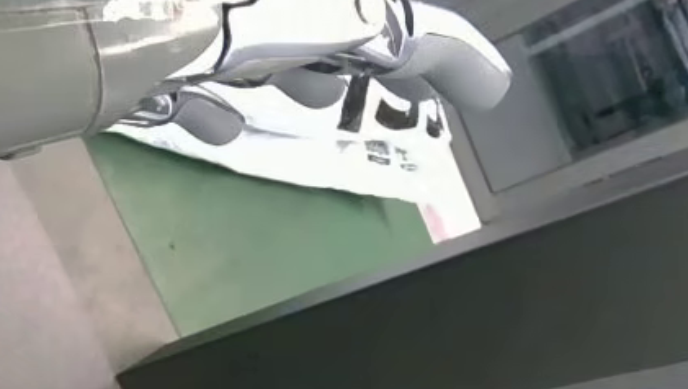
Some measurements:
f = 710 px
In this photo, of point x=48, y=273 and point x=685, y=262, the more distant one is point x=48, y=273.
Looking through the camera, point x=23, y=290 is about 9.8 inches away.
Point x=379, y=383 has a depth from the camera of 8.3 inches.
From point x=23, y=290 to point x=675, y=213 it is 8.3 inches.
